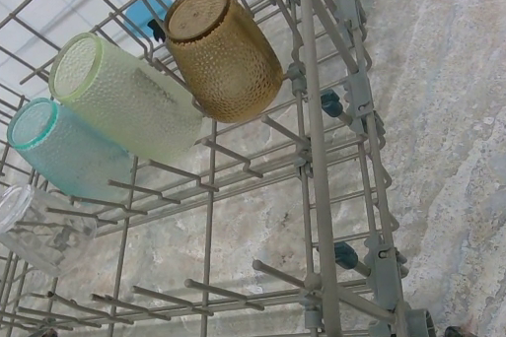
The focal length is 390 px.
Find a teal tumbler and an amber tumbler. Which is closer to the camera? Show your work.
Teal tumbler: pixel (50, 136), depth: about 33.1 cm
Amber tumbler: pixel (230, 67), depth: about 26.9 cm
Comparison: 26.9 < 33.1
Closer: amber tumbler
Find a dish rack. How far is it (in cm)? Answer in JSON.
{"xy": [320, 161], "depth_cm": 12.3}
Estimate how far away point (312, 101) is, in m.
0.135
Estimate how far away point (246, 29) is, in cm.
26.2
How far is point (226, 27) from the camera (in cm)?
25.0
